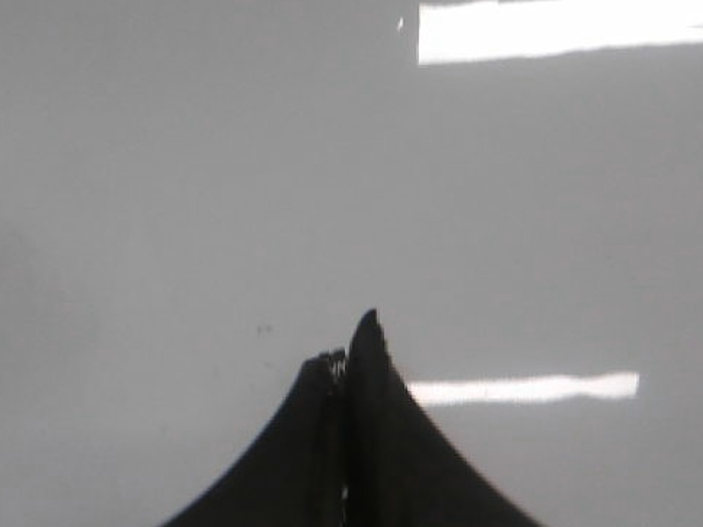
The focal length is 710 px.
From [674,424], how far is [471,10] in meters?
0.286

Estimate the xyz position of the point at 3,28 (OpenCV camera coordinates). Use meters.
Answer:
(-0.235, -0.159, 0.480)

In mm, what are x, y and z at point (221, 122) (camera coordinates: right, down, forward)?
(-85, -92, 461)

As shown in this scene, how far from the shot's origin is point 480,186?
17.56 inches

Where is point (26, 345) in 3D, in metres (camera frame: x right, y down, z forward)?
(-0.199, 0.050, 0.439)

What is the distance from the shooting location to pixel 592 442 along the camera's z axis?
41.8 cm

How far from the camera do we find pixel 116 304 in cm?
44.2

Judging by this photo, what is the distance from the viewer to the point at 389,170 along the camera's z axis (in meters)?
0.450

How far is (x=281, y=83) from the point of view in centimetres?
46.4

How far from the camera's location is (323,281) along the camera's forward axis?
439 millimetres

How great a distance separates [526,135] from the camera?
0.450m

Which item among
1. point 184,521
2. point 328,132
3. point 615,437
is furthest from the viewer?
point 328,132

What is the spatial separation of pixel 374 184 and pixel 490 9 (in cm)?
14.1

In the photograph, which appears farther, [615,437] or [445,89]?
[445,89]

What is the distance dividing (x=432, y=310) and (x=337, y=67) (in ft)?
0.561

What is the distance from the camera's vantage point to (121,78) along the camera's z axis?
469mm

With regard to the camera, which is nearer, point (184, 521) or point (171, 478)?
point (184, 521)

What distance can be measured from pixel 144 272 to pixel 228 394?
0.093m

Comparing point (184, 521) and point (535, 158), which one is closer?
point (184, 521)

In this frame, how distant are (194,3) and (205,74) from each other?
2.05 inches

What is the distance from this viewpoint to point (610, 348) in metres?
0.427

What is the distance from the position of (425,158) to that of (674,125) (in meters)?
0.157

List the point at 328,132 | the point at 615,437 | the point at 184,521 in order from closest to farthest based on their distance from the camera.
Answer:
1. the point at 184,521
2. the point at 615,437
3. the point at 328,132
